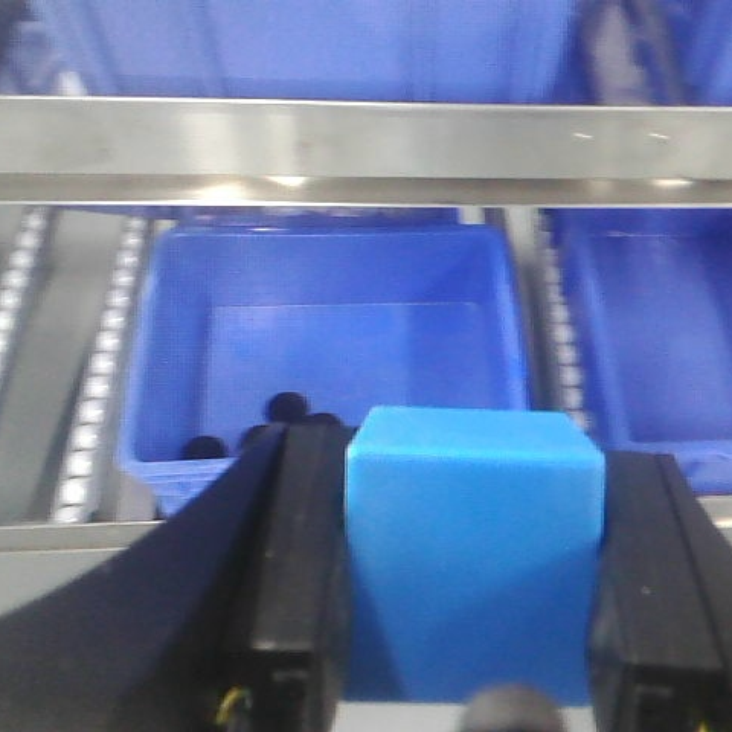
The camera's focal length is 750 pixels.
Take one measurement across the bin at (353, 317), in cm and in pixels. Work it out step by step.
Real size ≈ 46.8 cm
Edges: (127, 385), (511, 270)
Size in the image = √((511 - 127)² + (385 - 270)²) = 401 px
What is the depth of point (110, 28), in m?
0.526
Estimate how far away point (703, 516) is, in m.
0.097
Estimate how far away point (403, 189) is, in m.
0.568
